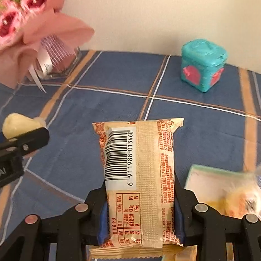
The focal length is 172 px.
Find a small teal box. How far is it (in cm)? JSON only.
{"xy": [204, 65], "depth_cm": 28.3}
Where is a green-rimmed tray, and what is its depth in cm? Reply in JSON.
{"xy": [220, 172], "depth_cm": 22.2}
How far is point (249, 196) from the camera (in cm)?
17.0
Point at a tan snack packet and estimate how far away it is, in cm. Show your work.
Position in the image: (139, 179)
Endpoints: (106, 184), (173, 184)
Apparent size = 173 - 106 = 67 px
Physical size ≈ 3.7 cm
Depth = focal length * physical size / apparent size = 172 * 3.7 / 67 = 9.5 cm
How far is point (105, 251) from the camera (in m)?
0.079
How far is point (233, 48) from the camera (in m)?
0.346
